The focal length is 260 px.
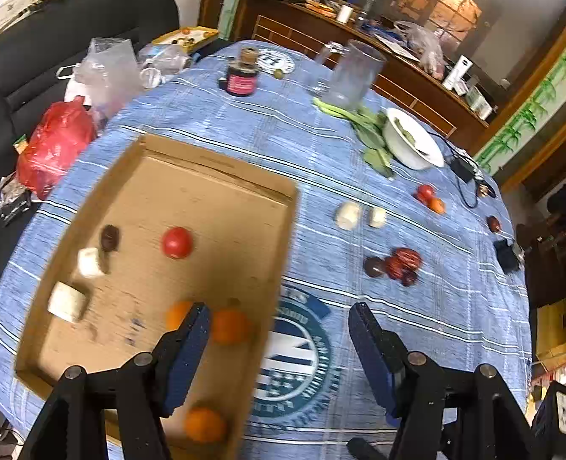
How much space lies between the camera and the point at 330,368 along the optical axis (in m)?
0.235

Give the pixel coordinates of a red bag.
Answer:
(54,148)

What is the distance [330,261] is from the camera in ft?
0.980

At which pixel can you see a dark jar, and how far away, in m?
(242, 76), 0.379 m

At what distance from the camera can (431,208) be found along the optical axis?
16.12 inches

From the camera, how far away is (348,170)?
1.224ft

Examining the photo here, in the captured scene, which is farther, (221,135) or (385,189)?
(385,189)

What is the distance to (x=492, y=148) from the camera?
2.888 feet

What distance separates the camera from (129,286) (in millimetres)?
211

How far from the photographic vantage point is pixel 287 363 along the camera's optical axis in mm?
227

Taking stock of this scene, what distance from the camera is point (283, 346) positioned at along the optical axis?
0.235m

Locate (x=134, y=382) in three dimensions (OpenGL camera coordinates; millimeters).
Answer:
(-45, -46, -60)

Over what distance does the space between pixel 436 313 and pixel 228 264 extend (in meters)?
0.291

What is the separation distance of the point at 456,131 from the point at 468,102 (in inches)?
5.55

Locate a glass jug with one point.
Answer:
[351, 76]

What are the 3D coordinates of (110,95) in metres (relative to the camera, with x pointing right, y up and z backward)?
(-0.461, 0.366, -0.520)

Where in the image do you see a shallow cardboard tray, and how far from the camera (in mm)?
(213, 164), 289 mm

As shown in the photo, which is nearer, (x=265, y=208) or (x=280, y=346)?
(x=280, y=346)

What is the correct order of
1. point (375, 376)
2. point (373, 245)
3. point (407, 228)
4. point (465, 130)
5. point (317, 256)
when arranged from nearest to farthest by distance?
point (375, 376), point (317, 256), point (373, 245), point (407, 228), point (465, 130)

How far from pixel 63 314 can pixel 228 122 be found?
1.017 feet

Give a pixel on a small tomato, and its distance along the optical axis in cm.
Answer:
[425, 193], 41.1 cm

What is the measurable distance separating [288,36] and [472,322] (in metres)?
1.162

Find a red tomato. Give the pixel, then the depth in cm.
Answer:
[176,242], 22.5 cm
